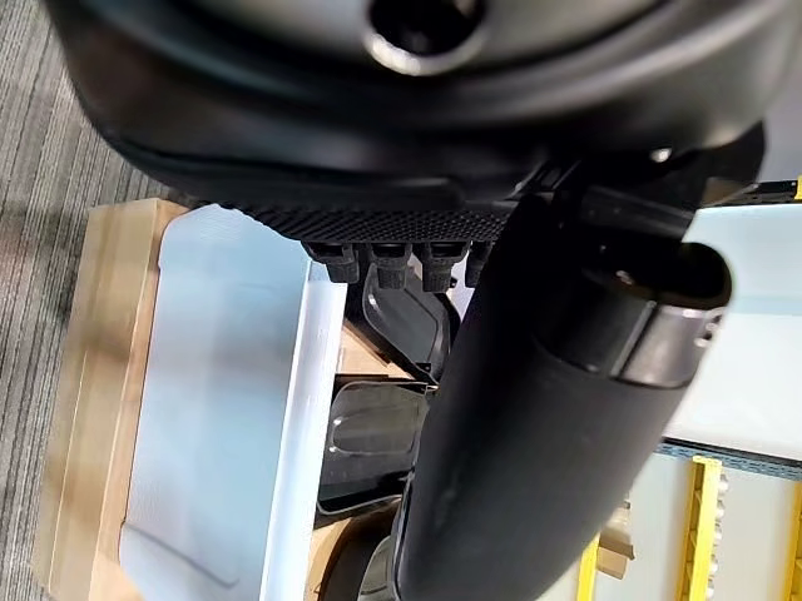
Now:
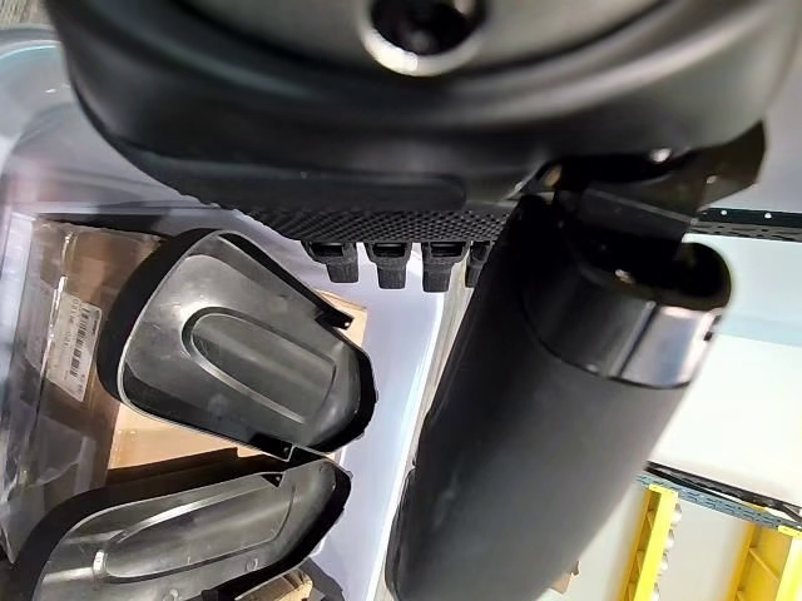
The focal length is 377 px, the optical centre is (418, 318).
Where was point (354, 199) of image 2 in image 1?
on the gripper
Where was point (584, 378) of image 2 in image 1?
on the gripper
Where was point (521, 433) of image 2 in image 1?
on the gripper
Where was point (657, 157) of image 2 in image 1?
on the gripper
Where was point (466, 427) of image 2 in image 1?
on the gripper
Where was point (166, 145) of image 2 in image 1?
on the gripper
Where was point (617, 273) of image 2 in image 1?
on the gripper
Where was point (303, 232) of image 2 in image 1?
on the gripper
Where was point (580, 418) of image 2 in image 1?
on the gripper
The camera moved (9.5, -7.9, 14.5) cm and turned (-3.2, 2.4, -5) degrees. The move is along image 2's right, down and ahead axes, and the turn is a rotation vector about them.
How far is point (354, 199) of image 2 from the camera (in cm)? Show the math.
Same point in image 1: it moves with the camera, so can't triangulate
Depth ≈ 6.1 cm
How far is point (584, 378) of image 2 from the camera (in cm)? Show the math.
Same point in image 1: it moves with the camera, so can't triangulate
Depth ≈ 5.6 cm
